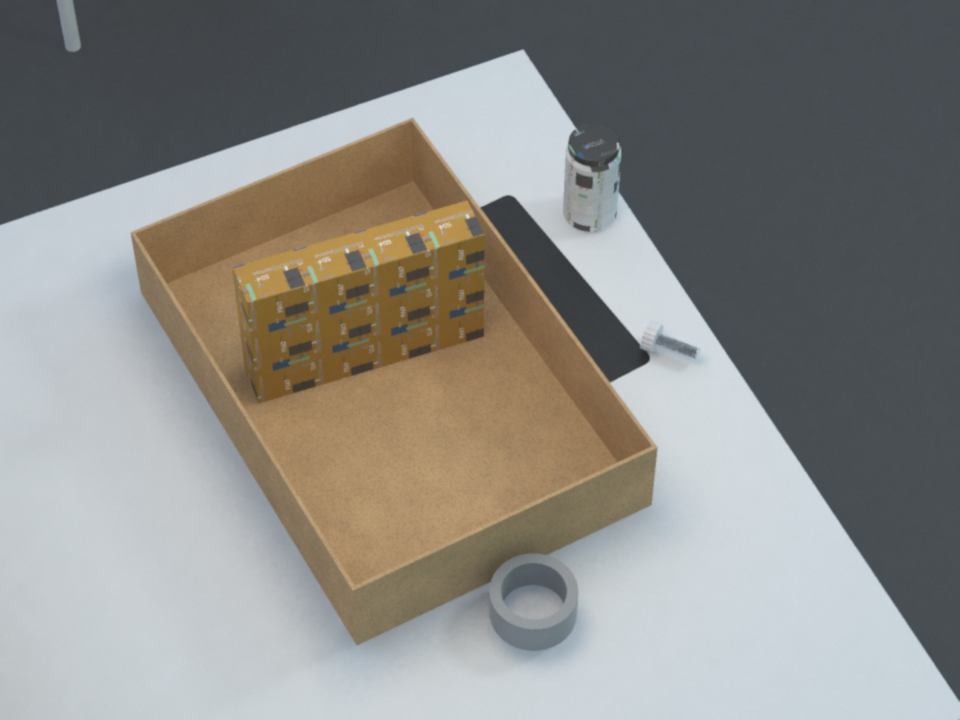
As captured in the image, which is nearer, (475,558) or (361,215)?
(475,558)

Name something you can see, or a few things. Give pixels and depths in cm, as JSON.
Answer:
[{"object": "box", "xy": [361, 301], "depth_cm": 291.1}, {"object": "bolt", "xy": [658, 338], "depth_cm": 303.0}]

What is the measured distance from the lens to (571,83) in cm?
441.7

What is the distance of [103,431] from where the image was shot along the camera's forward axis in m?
2.971

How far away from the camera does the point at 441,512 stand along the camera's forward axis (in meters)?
2.896

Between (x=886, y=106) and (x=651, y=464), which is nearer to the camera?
(x=651, y=464)

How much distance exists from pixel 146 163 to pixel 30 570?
1568mm

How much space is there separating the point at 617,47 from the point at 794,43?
0.329 metres

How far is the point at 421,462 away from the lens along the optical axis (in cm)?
294.0

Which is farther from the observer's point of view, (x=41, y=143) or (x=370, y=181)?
(x=41, y=143)

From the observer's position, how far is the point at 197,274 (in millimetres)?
3119

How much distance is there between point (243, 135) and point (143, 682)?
1.759 metres

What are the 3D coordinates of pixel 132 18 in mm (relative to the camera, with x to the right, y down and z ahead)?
(-650, -639, 4517)

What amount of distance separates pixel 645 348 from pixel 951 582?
0.975m

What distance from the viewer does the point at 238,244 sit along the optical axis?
123.09 inches

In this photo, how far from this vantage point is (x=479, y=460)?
2942 mm

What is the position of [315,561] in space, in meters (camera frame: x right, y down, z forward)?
(-0.191, 0.234, 2.806)

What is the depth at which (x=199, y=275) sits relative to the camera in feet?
10.229
